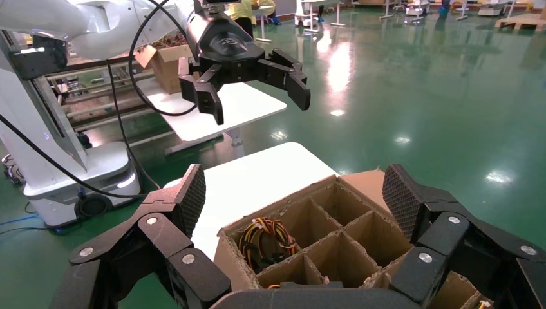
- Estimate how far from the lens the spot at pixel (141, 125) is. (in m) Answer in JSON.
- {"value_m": 3.003}
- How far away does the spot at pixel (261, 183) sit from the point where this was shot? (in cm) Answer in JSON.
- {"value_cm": 100.1}
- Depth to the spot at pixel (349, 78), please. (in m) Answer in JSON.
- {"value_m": 3.833}
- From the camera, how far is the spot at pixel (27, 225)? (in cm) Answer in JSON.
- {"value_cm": 187.0}
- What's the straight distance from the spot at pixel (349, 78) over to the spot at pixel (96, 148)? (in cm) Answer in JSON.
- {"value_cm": 311.4}
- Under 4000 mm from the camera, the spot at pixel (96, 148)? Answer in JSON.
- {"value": true}
